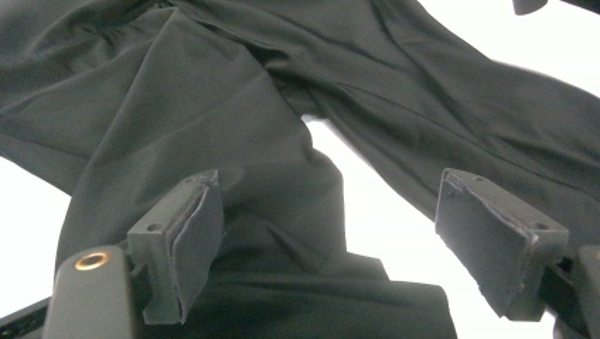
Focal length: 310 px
Could you estimate how much farther the spot at column 392, row 137 is from the camera than the spot at column 272, row 150 in cm? No need to be exact. Format: JSON -> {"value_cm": 3}
closest to cam between the spot at column 307, row 219 and the spot at column 453, row 160? Format: JSON -> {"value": "spot at column 307, row 219"}
Check the photo: how much farther is the spot at column 357, row 139 than the spot at column 462, row 209 in cm? No need to be exact. Format: JSON -> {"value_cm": 11}
